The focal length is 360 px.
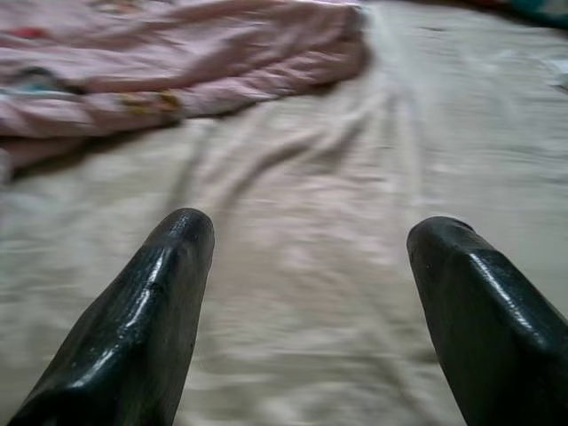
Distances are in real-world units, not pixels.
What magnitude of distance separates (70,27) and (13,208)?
31.2cm

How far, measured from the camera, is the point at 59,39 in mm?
482

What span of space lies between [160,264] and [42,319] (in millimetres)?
256

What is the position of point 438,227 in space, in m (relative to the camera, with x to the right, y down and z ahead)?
(0.037, 0.004, 0.087)

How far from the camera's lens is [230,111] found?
47.9cm

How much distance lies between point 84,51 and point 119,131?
0.454 feet

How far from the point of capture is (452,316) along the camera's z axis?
0.078 metres

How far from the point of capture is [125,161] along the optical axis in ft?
1.283

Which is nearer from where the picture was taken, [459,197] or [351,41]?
[459,197]

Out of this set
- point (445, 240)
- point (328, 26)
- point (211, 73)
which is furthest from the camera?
point (328, 26)

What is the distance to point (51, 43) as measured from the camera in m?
0.474

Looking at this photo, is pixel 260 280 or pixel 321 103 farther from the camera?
pixel 321 103

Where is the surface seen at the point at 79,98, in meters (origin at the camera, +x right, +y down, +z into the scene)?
(-0.232, -0.128, 0.395)

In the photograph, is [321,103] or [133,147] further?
[321,103]

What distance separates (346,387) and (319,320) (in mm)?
50

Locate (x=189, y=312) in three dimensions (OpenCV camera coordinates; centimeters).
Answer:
(-2.2, 2.2, 8.0)

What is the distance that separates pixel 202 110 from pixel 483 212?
351 mm

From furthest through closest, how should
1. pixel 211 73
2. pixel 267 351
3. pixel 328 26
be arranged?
pixel 328 26 > pixel 211 73 > pixel 267 351

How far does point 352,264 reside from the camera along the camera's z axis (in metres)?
0.311

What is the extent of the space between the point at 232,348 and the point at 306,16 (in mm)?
498

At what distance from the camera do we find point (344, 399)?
23.5 centimetres

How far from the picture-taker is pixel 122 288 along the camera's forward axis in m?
0.062

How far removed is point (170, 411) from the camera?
70 millimetres
